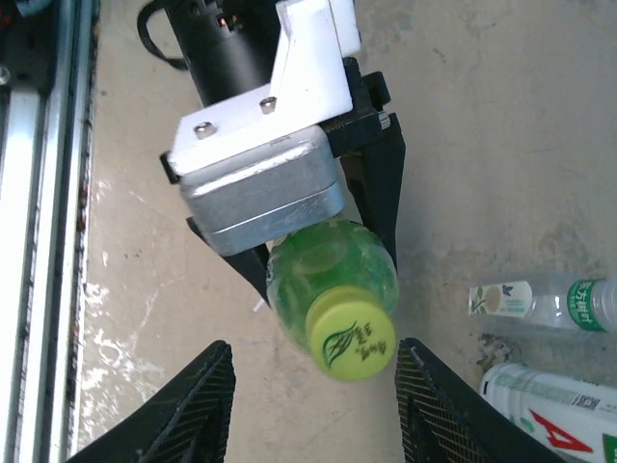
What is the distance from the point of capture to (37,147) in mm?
321

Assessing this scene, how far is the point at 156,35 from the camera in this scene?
36.6 centimetres

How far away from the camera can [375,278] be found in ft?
0.529

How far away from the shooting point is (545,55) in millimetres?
496

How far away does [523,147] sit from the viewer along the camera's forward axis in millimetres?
457

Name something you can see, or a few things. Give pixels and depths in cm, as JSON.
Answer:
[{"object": "metal rail", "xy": [39, 240], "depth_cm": 30.8}]

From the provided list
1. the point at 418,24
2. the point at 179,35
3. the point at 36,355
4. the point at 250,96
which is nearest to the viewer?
the point at 250,96

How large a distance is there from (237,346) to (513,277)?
10.11 inches

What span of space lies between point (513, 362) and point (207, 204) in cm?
41.6

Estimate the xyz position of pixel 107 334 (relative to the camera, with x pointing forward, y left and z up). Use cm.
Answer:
(30.8, 16.5, -8.6)

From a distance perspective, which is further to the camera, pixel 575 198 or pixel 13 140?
pixel 575 198

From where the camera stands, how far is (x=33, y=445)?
0.281 m

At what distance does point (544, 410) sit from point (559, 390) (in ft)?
0.068

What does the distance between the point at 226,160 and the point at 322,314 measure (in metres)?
0.058

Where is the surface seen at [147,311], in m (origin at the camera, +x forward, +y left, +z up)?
(0.319, 0.137, -0.069)

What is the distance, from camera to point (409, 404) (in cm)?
8.4

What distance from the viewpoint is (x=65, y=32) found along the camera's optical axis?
342mm

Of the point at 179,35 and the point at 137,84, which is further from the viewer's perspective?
the point at 137,84
